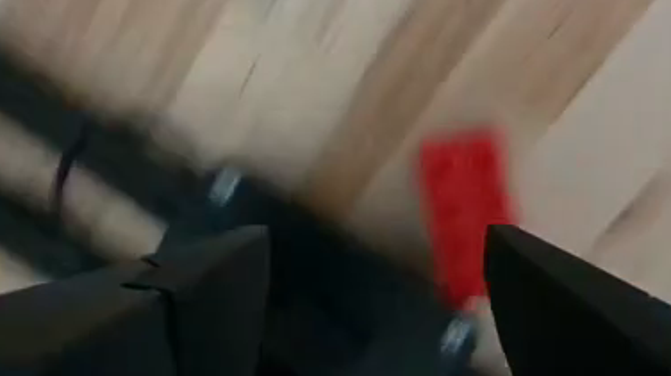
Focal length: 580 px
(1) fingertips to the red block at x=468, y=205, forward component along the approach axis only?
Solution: 10.4cm
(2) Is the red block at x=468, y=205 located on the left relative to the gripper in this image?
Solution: nope
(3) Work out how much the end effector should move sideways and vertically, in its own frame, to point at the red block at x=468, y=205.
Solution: right: 4.4cm, down: 4.0cm
